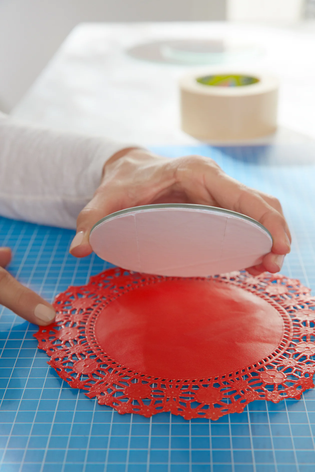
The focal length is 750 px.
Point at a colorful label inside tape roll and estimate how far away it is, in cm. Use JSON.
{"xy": [227, 80], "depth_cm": 90.2}
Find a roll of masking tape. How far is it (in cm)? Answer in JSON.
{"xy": [229, 105], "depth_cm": 83.2}
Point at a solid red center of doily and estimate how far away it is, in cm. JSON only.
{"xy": [188, 328], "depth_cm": 54.0}
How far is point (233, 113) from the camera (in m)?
0.84
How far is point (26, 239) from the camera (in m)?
0.66
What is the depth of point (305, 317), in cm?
55.1
